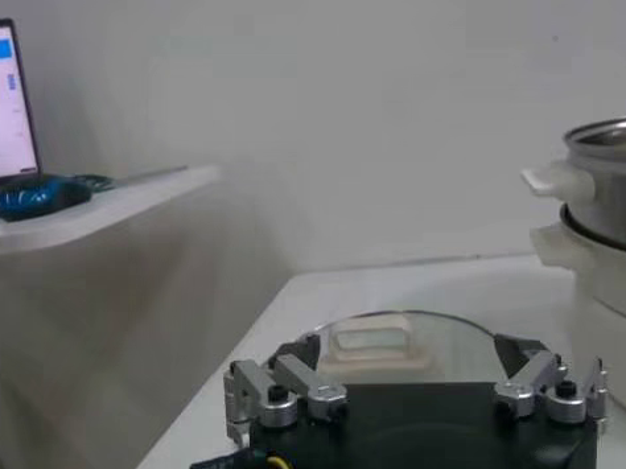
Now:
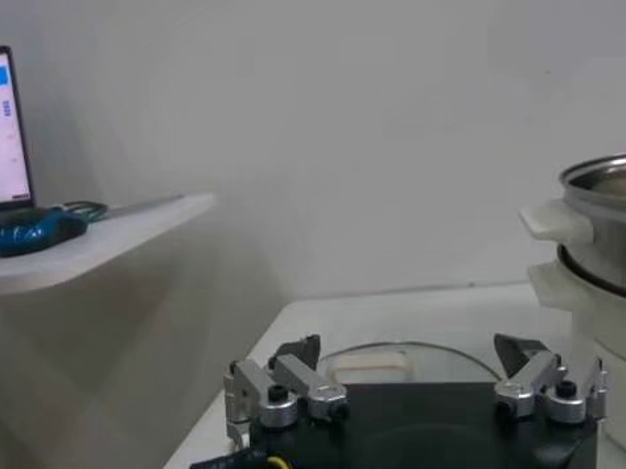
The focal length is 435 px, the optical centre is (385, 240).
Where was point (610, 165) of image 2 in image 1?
[617, 128]
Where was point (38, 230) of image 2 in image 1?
[43, 195]
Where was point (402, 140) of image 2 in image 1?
[406, 110]
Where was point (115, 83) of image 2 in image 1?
[117, 56]
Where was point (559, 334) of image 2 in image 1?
[561, 302]
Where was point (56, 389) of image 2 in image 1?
[68, 362]
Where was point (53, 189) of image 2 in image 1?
[60, 164]
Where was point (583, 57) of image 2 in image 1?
[591, 21]
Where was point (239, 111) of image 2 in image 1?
[242, 82]
